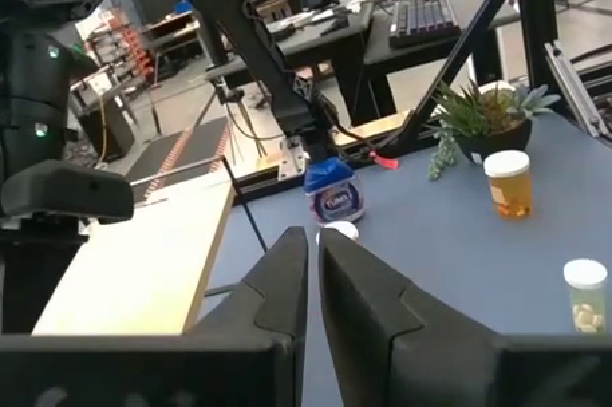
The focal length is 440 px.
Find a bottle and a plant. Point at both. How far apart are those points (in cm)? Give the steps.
Bottle: pixel (332, 188), depth ≈ 57.2 cm
Plant: pixel (478, 113), depth ≈ 55.8 cm
Difference in the image plane ≈ 21.1 cm
Depth difference = 57.2 - 55.8 = 1.4 cm
Total distance = sqrt(difference in the image plane^2 + depth difference^2) = sqrt(21.1^2 + 1.4^2) = 21.1 cm
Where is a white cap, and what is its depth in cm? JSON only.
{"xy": [585, 273], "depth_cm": 32.1}
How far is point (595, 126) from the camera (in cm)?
57.3
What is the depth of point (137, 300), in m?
0.354
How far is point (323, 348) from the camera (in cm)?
42.6
